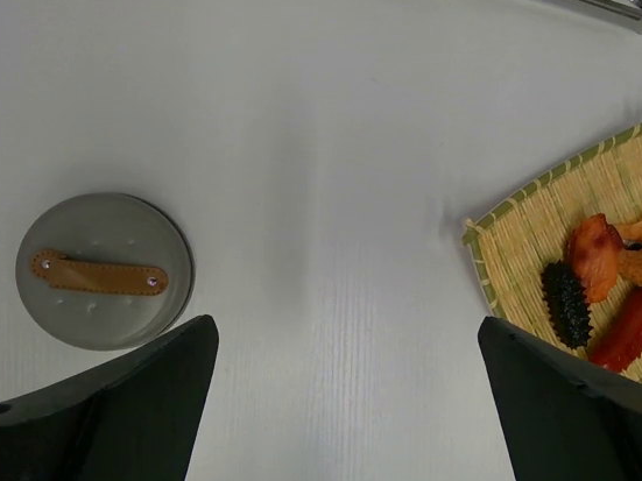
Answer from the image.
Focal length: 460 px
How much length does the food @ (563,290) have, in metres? 0.072 m
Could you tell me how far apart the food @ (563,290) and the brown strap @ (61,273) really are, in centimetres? 36.3 cm
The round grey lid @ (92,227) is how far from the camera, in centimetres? 29.6 cm
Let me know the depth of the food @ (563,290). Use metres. 0.364 m
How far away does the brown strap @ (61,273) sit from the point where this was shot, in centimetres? 28.6 cm
